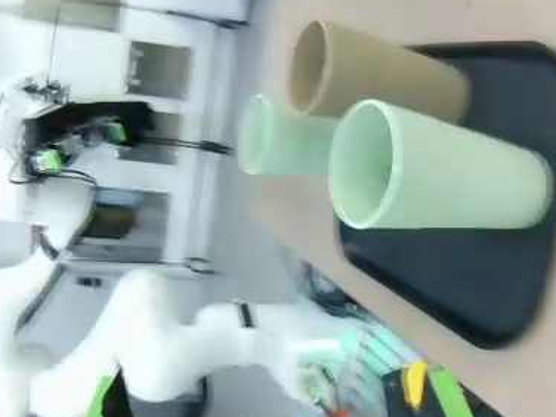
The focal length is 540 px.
Less than 160cm between the lens and the spot at [83, 68]? (yes/no) Answer: No
Please tell me whether the spot at [552, 367] or the spot at [255, 135] is farther from the camera. Answer: the spot at [255, 135]
Need to know the nearer one: the spot at [286, 221] or the spot at [110, 200]. Answer: The spot at [286, 221], I think.
